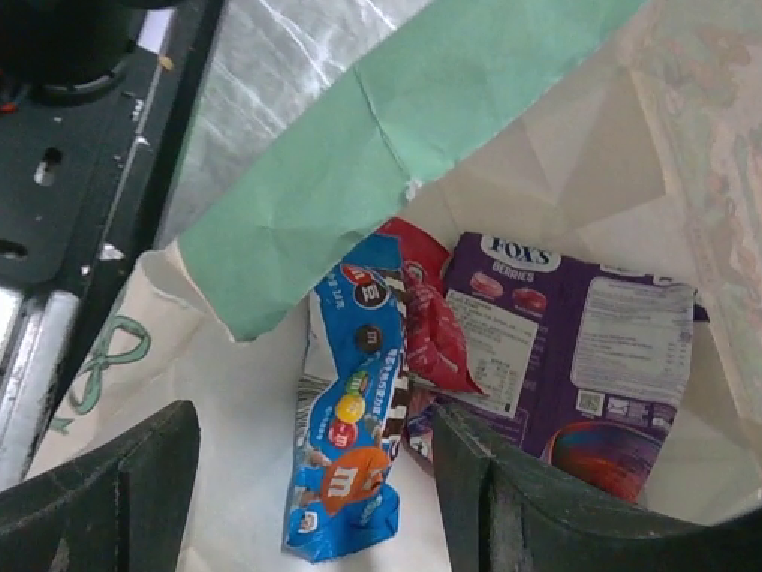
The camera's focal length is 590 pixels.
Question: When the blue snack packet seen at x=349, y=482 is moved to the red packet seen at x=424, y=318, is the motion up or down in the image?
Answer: up

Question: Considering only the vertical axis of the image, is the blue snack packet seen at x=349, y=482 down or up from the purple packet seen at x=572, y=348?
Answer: down

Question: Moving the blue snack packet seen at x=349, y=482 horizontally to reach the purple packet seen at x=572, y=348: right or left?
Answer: right

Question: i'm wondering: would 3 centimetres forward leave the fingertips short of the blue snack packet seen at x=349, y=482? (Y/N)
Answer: N.

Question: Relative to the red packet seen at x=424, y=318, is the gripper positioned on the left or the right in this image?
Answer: left

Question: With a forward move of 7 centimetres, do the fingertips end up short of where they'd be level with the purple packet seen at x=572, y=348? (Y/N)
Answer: Y.

